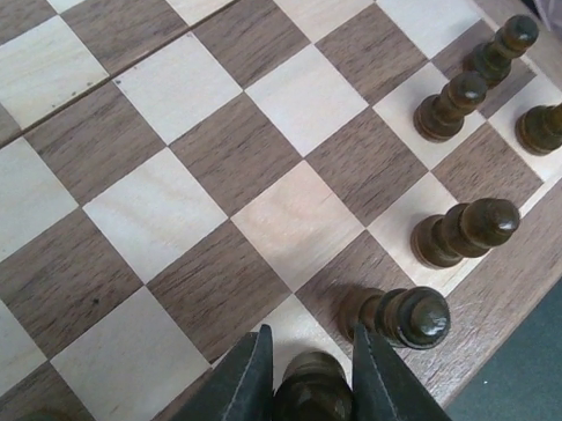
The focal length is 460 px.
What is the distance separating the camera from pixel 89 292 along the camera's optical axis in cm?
13.0

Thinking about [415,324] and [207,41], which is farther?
[207,41]

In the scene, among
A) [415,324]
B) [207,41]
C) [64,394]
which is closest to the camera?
[415,324]

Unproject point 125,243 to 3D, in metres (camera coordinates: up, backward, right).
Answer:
(-0.009, -0.134, -0.045)

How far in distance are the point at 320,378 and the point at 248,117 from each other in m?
0.088

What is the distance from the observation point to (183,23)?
0.152m

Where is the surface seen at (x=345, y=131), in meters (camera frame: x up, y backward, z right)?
(0.026, -0.149, 0.021)

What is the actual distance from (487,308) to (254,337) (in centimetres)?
8.8

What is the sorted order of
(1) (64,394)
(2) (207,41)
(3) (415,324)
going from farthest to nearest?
(2) (207,41), (1) (64,394), (3) (415,324)

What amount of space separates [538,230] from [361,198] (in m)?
0.062

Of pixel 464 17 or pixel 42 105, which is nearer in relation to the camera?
pixel 42 105

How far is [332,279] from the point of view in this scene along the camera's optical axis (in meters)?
0.137

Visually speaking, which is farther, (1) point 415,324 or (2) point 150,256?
(2) point 150,256

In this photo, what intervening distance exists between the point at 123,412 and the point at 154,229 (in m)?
0.050

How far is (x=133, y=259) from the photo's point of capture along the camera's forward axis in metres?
0.133

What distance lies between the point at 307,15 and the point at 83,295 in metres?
0.116

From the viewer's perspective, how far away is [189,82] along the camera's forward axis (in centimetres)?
14.8

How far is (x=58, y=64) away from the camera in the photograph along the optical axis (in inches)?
5.70

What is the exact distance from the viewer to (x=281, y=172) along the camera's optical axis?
14.4cm

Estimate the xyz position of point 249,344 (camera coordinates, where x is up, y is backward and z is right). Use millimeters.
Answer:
(-25, -85, -6)

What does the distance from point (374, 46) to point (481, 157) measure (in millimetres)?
54

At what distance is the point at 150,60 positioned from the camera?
0.148 metres

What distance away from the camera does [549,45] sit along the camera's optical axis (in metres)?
0.166
